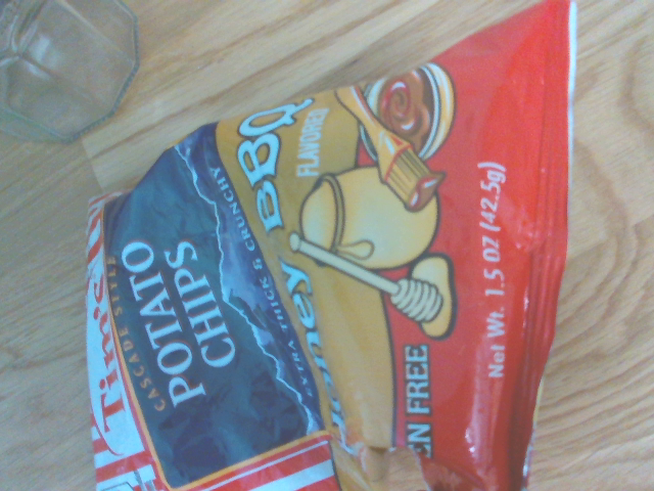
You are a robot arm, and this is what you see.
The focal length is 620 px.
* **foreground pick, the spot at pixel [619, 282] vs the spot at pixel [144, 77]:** spot at pixel [619, 282]
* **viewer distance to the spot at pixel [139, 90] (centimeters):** 25
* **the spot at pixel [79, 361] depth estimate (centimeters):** 23
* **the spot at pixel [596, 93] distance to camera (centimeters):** 20
